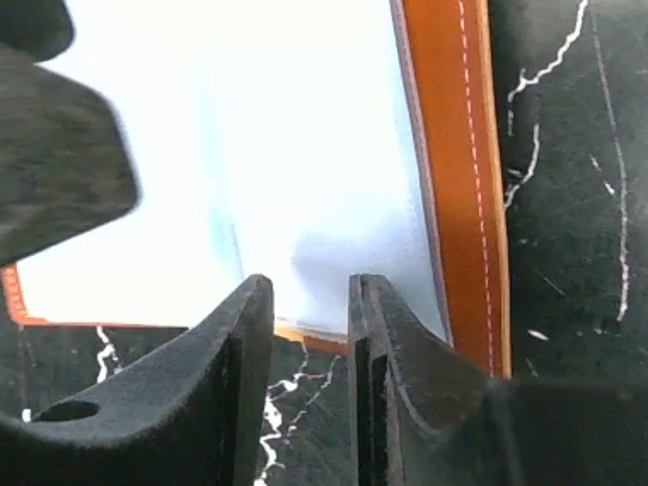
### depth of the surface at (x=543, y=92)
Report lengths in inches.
6

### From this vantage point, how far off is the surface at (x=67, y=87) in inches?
2

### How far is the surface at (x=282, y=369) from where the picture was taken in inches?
8

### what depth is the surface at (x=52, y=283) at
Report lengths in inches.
8

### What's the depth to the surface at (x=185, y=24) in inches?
6

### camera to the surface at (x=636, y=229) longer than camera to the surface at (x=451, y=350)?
yes

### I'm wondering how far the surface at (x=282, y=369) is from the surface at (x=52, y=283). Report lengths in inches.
3

